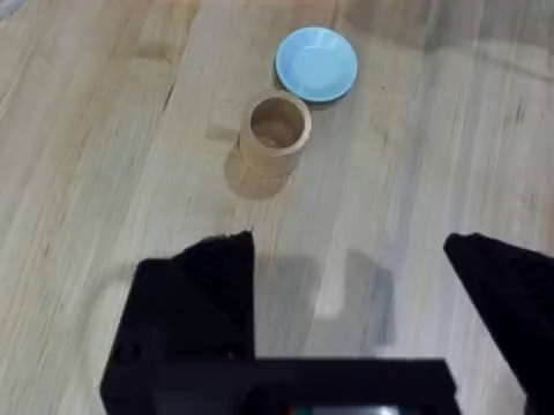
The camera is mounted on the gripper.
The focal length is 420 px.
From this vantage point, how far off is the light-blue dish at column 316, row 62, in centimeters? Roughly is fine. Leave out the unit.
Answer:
41
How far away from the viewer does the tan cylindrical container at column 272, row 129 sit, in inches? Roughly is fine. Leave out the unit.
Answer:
15
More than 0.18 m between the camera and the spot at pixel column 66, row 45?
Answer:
Yes
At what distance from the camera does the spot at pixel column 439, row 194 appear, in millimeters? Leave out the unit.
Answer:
404
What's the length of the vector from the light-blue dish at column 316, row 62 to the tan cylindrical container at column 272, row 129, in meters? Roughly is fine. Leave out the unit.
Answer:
0.09
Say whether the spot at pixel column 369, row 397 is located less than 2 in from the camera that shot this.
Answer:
No
